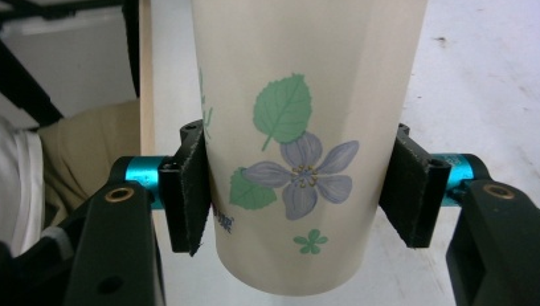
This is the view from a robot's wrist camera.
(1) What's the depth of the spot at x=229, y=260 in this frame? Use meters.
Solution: 0.099
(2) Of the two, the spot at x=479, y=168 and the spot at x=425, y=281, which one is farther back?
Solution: spot at x=425, y=281
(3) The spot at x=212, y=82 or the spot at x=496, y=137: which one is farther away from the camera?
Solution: spot at x=496, y=137
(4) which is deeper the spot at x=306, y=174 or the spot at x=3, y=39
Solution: spot at x=3, y=39
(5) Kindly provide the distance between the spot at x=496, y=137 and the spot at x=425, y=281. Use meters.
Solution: 0.122
